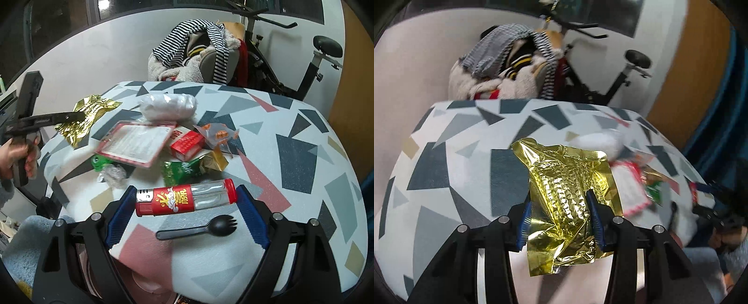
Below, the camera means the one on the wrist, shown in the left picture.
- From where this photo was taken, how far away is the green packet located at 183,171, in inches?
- ~7.5 in
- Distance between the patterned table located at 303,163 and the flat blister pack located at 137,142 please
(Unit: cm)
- ~31.6 cm
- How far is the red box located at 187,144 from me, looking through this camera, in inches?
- ~9.6 in
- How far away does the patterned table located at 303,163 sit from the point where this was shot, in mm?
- ~208 mm
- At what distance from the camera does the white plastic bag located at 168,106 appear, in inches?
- ~10.1 in
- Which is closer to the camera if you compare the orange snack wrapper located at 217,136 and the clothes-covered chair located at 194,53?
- the orange snack wrapper
